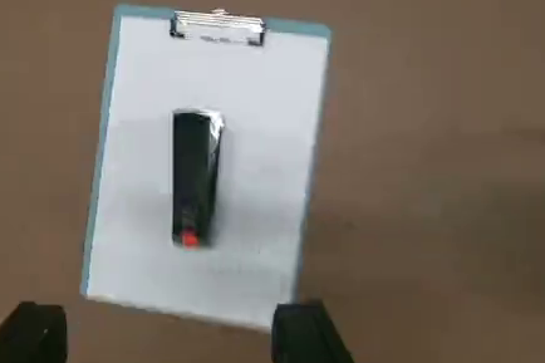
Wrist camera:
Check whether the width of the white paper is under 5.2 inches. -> No
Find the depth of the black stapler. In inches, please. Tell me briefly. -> From the viewpoint of this photo, the black stapler is 16.6 inches away.
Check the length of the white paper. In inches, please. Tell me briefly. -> The estimate for the length of the white paper is 12.1 inches.
